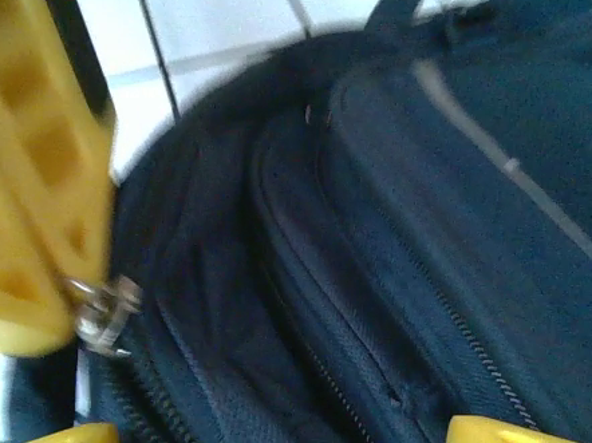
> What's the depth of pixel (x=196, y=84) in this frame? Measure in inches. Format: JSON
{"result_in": 12.9}
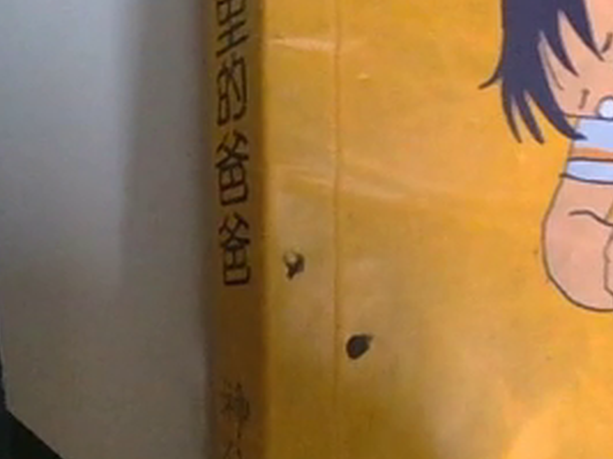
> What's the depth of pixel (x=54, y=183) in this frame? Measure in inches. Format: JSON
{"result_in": 3.4}
